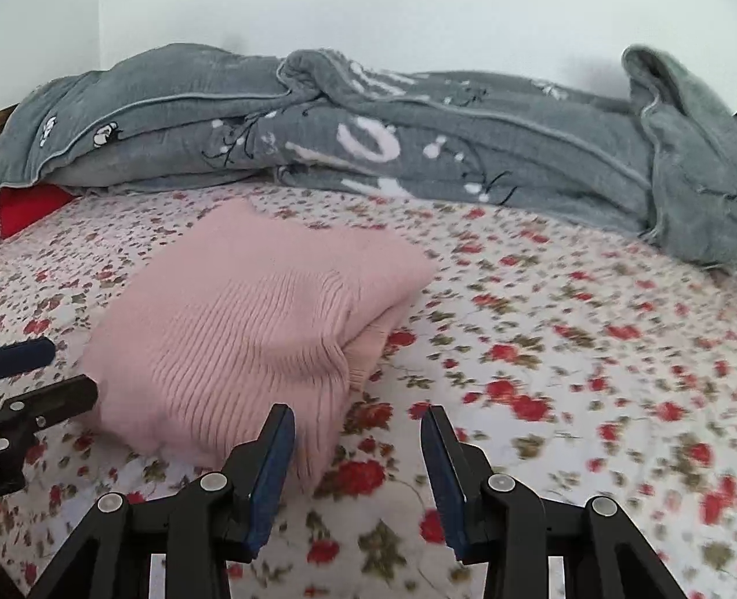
<question>Measure how far the spot at (583,153) and the spot at (355,186) are from each other. In cm, please. Roughly is fine. Leave out the unit.</question>
<answer>34</answer>
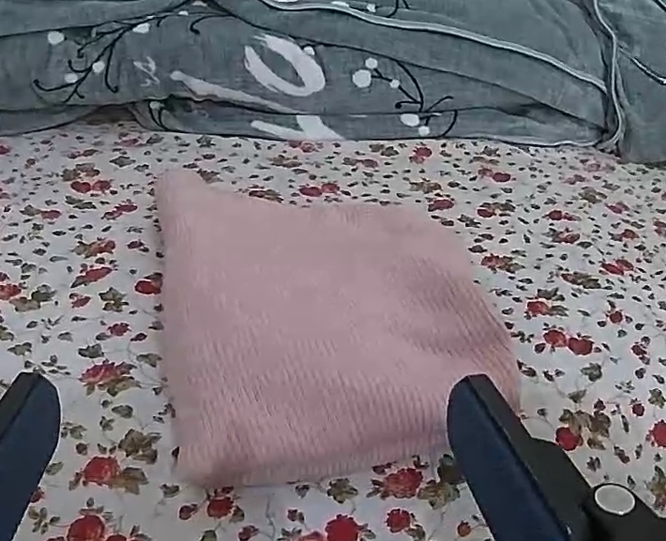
<question>Measure how far the spot at (398,282) and the spot at (451,172) are from each other. In cm, please. Roughly is fine. Leave out the unit.</question>
<answer>31</answer>
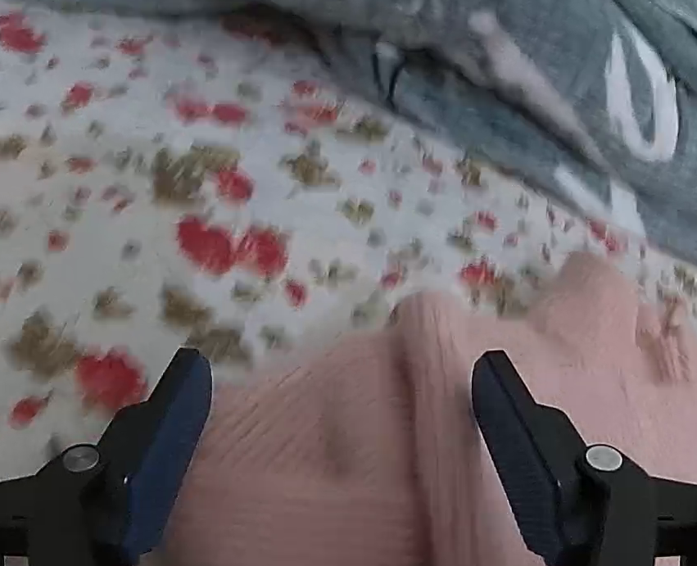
<question>Measure how far the spot at (563,358) and the spot at (433,313) are from each other. In cm, please. Roughly is fine. Leave out the unit.</question>
<answer>7</answer>
